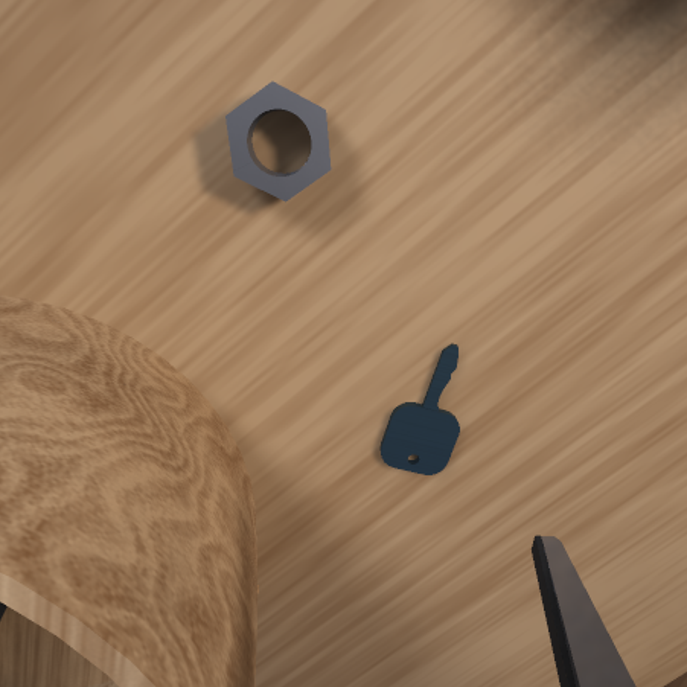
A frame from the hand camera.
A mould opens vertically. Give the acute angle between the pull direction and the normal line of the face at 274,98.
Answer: 0 deg
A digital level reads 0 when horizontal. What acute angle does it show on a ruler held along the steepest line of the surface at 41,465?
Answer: 88 deg
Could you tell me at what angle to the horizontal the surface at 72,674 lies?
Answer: 0 deg
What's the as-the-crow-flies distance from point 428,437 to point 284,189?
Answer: 0.09 m
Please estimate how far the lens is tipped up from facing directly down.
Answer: 19 deg
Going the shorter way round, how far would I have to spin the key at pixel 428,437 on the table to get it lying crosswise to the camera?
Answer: 74 deg
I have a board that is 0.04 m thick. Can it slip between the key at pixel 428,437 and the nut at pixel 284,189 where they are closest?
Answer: Yes
